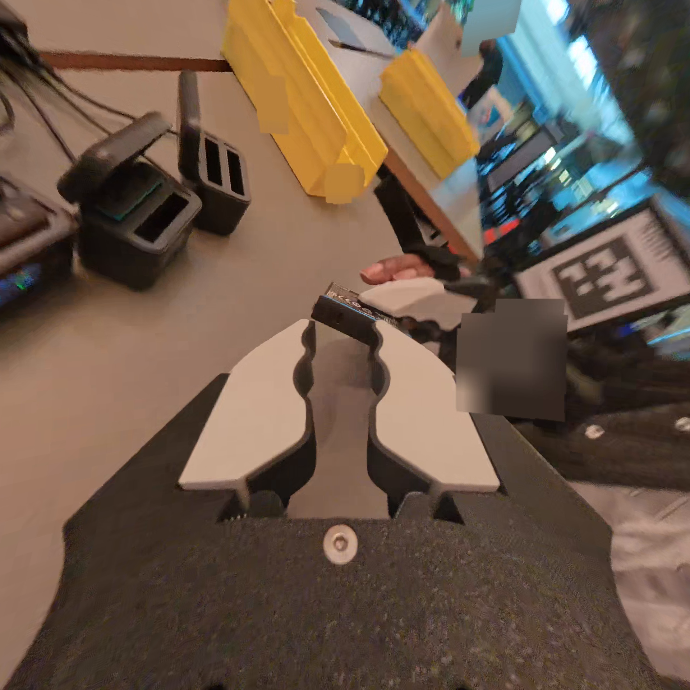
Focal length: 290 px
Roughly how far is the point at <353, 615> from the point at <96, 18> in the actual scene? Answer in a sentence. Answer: My estimate is 53.2 centimeters.
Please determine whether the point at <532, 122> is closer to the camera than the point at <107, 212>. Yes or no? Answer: no
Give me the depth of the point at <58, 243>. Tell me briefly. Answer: Roughly 15.7 centimeters.
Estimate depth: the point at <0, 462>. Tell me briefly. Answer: Looks like 14.0 centimeters.
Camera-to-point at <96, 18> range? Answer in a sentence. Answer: It's about 30.4 centimeters away.
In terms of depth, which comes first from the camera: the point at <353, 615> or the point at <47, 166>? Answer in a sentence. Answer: That would be the point at <353, 615>.
